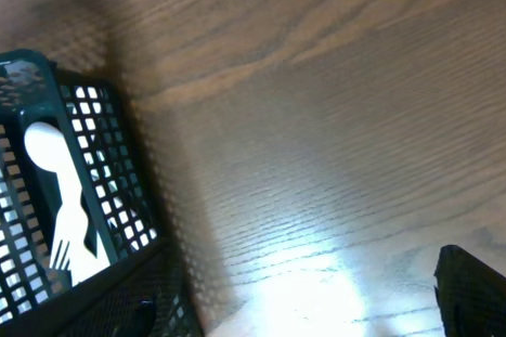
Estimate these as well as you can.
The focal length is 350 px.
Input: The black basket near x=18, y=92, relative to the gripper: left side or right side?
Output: left
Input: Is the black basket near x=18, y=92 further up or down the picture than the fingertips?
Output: up
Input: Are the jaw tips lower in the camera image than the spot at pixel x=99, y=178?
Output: yes
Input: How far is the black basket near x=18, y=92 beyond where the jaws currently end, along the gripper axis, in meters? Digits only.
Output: 0.195
